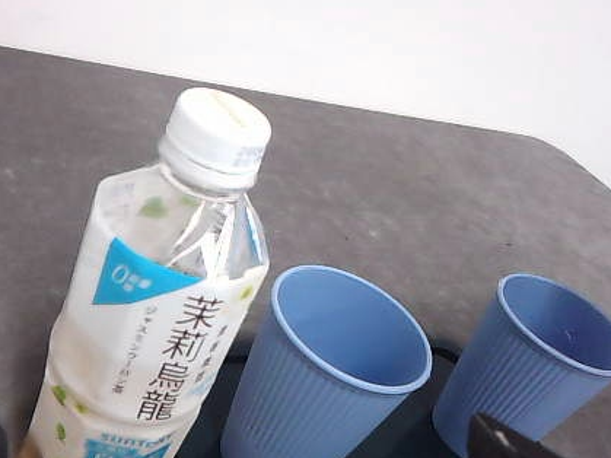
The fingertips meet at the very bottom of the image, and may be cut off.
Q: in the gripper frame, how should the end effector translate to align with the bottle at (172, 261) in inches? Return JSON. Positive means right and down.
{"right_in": -0.8, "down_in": -0.2}
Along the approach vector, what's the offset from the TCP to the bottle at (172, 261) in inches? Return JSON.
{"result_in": 3.3}
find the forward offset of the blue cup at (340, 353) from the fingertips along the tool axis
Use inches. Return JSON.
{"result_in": 8.7}
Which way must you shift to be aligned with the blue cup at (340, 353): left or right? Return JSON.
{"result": "right"}
